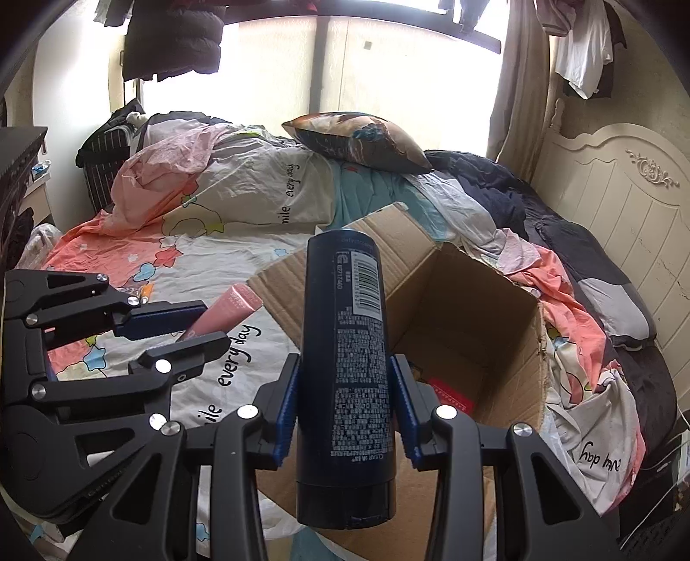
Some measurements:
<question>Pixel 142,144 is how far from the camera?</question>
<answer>Approximately 527 mm.</answer>
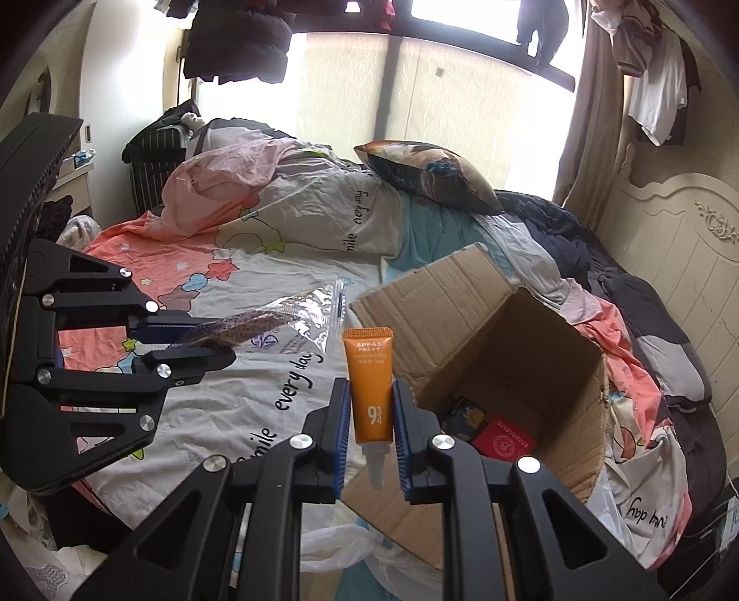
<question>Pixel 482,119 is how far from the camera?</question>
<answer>Approximately 1079 mm.</answer>
